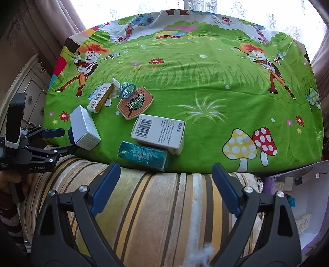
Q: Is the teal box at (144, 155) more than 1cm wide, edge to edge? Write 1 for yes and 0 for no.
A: 1
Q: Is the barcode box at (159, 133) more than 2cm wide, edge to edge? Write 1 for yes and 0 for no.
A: 1
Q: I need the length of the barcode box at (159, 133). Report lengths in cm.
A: 7.2cm
